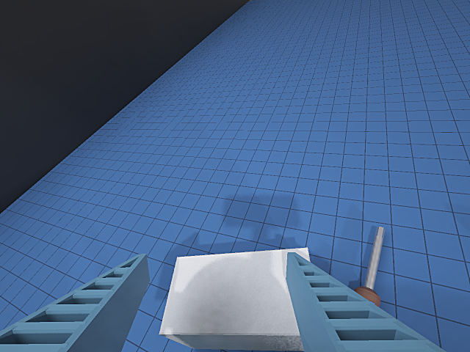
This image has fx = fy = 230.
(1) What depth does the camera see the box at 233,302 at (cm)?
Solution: Somewhere near 14.2 cm.
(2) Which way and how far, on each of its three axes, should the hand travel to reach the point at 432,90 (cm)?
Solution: 28.7 cm right, 11.1 cm up and 23.0 cm forward, relative to the hand.
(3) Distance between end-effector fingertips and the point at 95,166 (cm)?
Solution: My estimate: 38.3 cm.
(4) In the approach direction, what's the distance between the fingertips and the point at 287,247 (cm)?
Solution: The point at 287,247 is 8.2 cm ahead.
